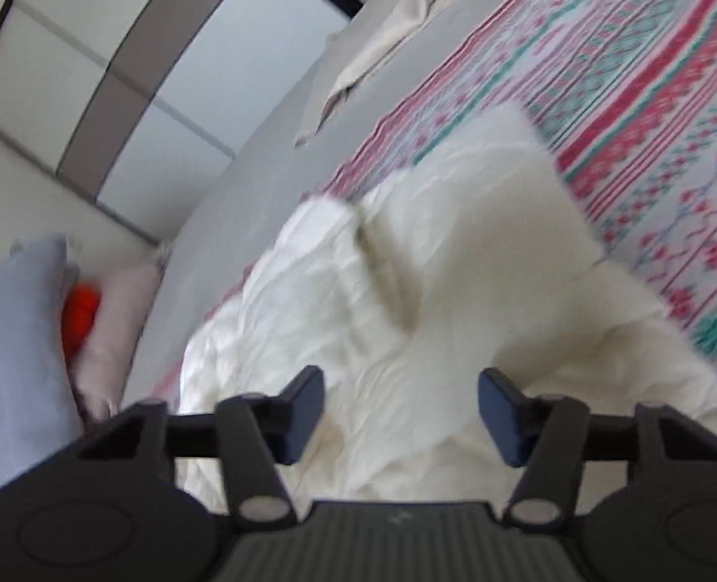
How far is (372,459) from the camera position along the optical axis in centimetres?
20.9

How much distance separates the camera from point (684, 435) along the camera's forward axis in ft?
0.230

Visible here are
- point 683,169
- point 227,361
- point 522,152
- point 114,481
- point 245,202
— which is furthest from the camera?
point 245,202

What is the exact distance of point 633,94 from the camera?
22.4 centimetres

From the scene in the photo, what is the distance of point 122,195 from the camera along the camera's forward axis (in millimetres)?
2291

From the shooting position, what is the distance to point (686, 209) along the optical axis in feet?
0.550

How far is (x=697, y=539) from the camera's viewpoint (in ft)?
0.135

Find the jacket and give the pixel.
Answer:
(425, 290)

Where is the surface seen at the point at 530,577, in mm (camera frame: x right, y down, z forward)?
(19, 34, 44)

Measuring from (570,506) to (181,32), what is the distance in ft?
7.449

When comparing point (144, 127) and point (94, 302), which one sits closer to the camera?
point (94, 302)

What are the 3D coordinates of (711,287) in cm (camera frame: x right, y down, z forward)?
(13.9, 0.0, 14.4)

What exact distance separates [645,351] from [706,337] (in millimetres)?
34

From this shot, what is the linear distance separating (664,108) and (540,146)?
82 mm

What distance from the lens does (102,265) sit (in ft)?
7.021

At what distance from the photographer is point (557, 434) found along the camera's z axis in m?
0.077

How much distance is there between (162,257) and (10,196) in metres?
1.225

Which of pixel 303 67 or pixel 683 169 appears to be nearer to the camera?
pixel 683 169
